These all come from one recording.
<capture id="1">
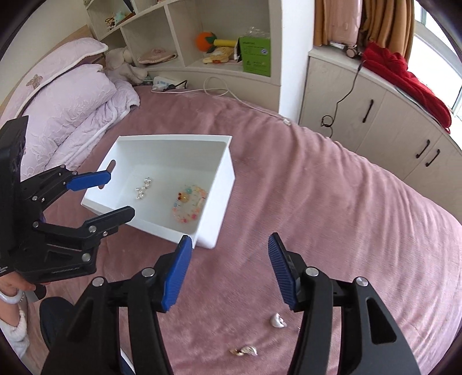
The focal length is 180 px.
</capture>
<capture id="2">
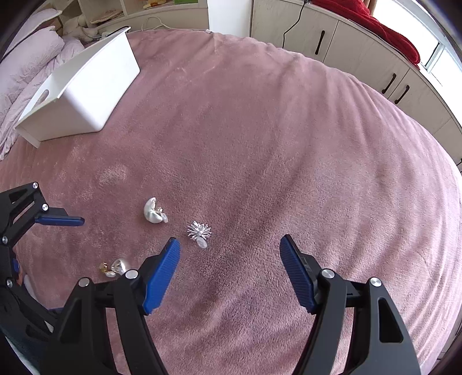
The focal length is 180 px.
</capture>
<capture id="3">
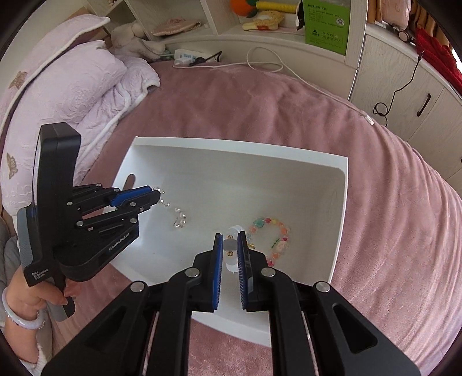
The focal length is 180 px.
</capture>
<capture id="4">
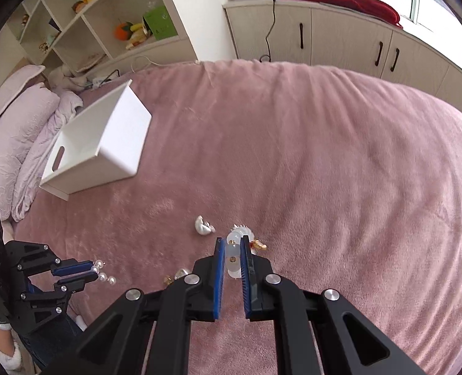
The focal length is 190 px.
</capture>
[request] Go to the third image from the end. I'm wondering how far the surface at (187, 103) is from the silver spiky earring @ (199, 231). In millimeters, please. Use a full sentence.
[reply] Measured point to point, the silver spiky earring @ (199, 231) and the surface at (187, 103) are 158mm apart.
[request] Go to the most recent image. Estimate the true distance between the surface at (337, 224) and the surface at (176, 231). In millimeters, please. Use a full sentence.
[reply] The segment joining the surface at (337, 224) and the surface at (176, 231) has a length of 209mm.
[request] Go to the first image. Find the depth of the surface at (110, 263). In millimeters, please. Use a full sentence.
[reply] Relative to the camera, the surface at (110, 263) sits at a depth of 301mm.
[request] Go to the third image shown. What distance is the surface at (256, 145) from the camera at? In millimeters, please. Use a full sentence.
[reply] The z-distance from the camera to the surface at (256, 145) is 173mm.
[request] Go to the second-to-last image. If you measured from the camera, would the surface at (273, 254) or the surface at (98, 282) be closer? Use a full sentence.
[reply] Of the surface at (273, 254) and the surface at (98, 282), the lower depth value goes to the surface at (273, 254).
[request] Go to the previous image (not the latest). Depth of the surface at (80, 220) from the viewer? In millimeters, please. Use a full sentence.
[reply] The distance between the camera and the surface at (80, 220) comes out to 113mm.
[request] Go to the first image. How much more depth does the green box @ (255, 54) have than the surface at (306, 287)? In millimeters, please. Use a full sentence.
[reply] From the camera, the green box @ (255, 54) is more distant than the surface at (306, 287) by 300mm.
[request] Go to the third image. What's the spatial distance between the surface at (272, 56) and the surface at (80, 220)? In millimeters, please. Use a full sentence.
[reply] A straight line from the surface at (272, 56) to the surface at (80, 220) would be 494mm long.
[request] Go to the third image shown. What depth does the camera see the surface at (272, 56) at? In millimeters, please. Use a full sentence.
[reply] Relative to the camera, the surface at (272, 56) sits at a depth of 342mm.
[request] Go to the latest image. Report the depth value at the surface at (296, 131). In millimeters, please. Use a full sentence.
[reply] The z-distance from the camera to the surface at (296, 131) is 257mm.
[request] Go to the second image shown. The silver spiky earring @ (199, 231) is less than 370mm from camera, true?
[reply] Yep
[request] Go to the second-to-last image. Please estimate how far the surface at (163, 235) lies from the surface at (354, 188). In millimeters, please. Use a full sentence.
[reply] The Euclidean distance from the surface at (163, 235) to the surface at (354, 188) measures 314mm.
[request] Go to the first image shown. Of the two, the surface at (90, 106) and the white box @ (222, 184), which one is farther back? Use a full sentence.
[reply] Between the surface at (90, 106) and the white box @ (222, 184), the one lying at greater depth is the surface at (90, 106).
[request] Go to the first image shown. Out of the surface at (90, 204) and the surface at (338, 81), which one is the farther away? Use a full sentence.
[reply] Of the surface at (90, 204) and the surface at (338, 81), the one farther from the camera is the surface at (338, 81).
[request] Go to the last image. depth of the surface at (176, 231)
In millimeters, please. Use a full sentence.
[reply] The distance between the lens and the surface at (176, 231) is 248mm.
